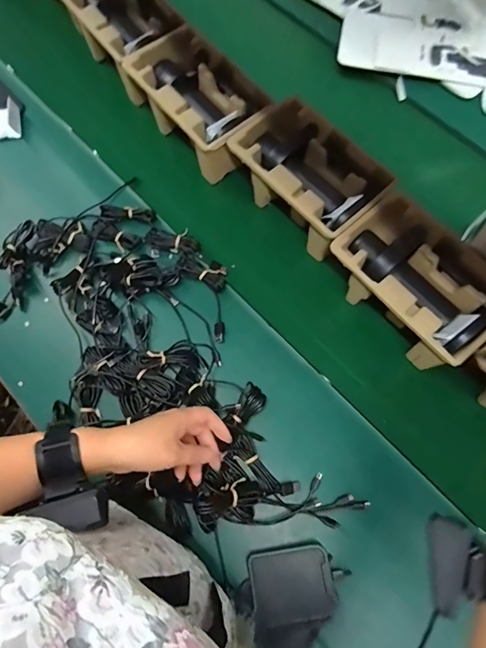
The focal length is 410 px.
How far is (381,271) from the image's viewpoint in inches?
21.93

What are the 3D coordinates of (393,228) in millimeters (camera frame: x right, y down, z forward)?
(218, -139, 593)

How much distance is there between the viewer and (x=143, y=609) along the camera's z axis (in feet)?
0.755

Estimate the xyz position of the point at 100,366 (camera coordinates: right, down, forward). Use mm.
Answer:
(-205, 62, 593)

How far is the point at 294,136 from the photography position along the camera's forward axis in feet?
2.094

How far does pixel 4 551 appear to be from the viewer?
0.699 feet

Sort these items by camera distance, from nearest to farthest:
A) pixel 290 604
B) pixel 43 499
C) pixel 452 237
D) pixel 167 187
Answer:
pixel 43 499
pixel 290 604
pixel 452 237
pixel 167 187

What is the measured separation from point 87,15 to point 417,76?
0.605 metres

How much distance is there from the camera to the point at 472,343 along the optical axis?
20.66 inches

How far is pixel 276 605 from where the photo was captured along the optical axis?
49.6cm

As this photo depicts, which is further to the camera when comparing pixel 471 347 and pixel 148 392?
pixel 148 392

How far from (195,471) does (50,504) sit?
14.9 centimetres

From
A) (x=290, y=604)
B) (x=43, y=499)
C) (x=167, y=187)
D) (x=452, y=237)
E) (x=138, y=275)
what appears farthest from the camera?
(x=167, y=187)

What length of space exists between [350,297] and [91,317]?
39.6 cm

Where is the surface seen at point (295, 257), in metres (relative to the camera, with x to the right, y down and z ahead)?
(0.092, -0.117, 0.725)

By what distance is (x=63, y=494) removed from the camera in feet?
1.172

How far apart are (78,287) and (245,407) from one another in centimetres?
30.8

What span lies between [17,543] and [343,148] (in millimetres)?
616

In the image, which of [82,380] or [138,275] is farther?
[138,275]

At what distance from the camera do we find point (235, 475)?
0.546m

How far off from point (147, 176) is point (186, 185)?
3.54 inches

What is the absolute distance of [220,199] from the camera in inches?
29.87

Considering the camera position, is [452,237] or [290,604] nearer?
[290,604]
